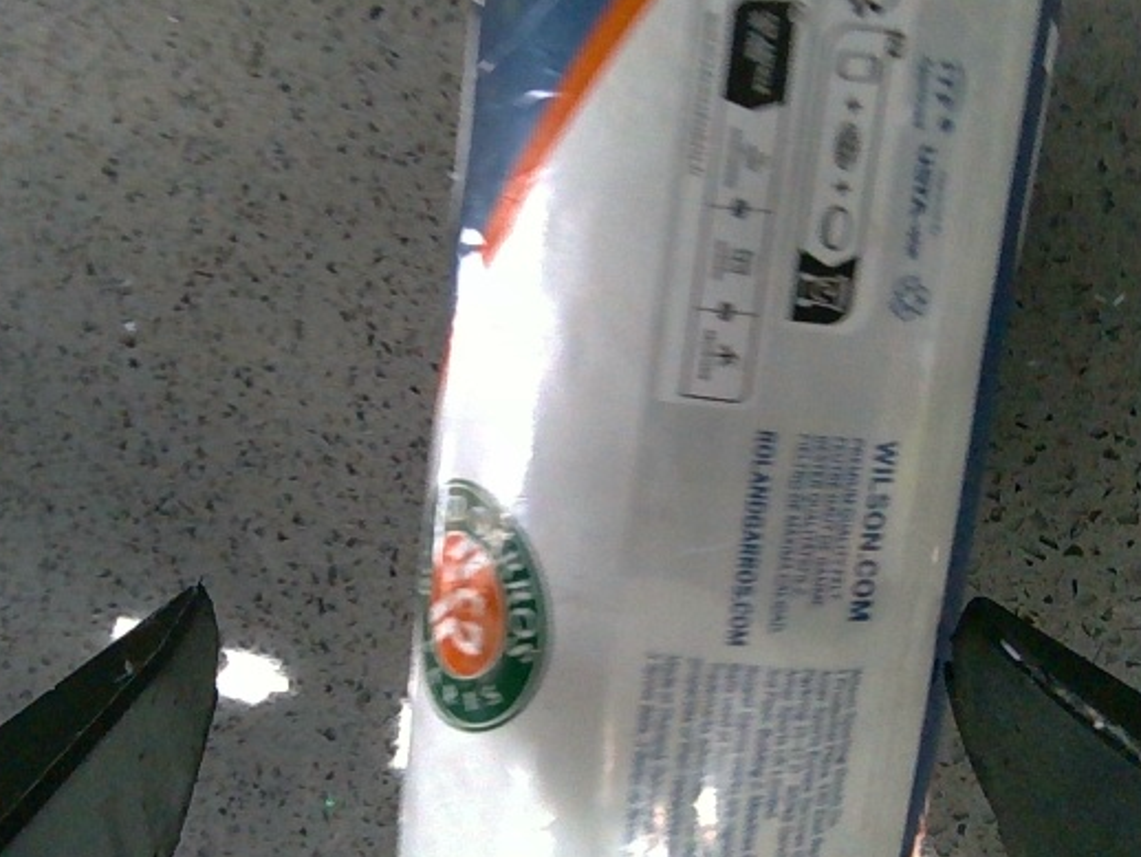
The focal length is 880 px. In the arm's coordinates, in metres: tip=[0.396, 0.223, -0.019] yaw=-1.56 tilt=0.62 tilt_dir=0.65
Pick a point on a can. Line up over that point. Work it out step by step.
Can: at (739, 430)
Going straight down, the gripper lands at: (565, 617)
Gap right in the picture: about 0.020 m
Gap up in the picture: about 0.023 m
Picture right, in the arm's axes = (cos(yaw), sin(yaw)) = (cos(-1.56), sin(-1.56)) = (0.011, -1.000)
Picture up, in the arm's axes = (-sin(yaw), cos(yaw)) = (1.000, 0.011)
Move = gap right * picture right + gap up * picture up = 0.020 * (0.011, -1.000) + 0.023 * (1.000, 0.011) = (0.023, -0.020) m
Target = tip + move = (0.396, 0.223) + (0.023, -0.020) = (0.419, 0.203) m
Length of the move = sqrt(0.023^2 + (-0.020)^2) = 0.030 m
Lined up already (within 0.02 m)? 0.030 >= 0.02, so no
